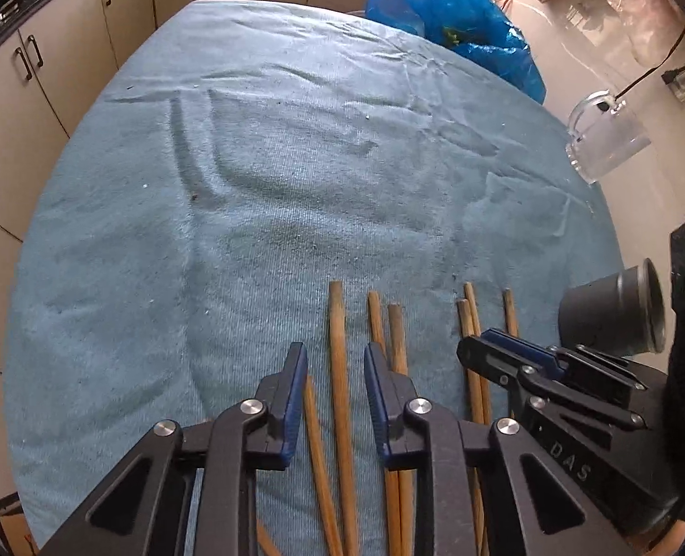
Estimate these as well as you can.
Query: Length of the straight line joining the spot at column 375, row 144 and the blue towel at column 292, row 187? Use cm.
Result: Around 7.7 cm.
Query: Depth reading at the blue towel at column 292, row 187? Use cm.
Result: Around 17.2 cm.
Query: Looking at this photo, what's the depth of the spot at column 168, row 413? Use cm.
Result: Around 11.8 cm.
Query: Is the spot at column 131, row 191 out past 30 cm from the camera?
Result: No.
Query: Give the depth of the spot at column 138, row 266 relative to the camera. Use cm.
Result: Around 13.2 cm.
Query: Please determine how far apart the spot at column 131, row 191 and the spot at column 403, row 172 are. Use cm.
Result: Around 18.9 cm.
Query: Which has the lower depth value, the spot at column 375, row 144 or the spot at column 327, row 436?
Result: The spot at column 327, row 436.
